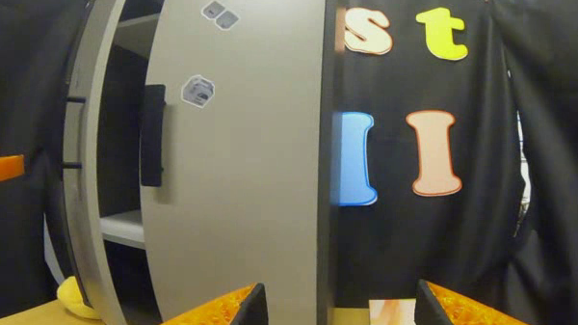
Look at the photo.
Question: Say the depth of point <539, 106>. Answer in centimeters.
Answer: 71.5 centimeters.

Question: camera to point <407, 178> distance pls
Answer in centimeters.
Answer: 91.6 centimeters.

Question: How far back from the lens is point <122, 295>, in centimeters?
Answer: 60.7 centimeters.

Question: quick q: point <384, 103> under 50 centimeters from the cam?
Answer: No.

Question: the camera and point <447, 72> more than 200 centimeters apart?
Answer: No.

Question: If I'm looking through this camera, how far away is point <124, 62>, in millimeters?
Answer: 677 millimeters.

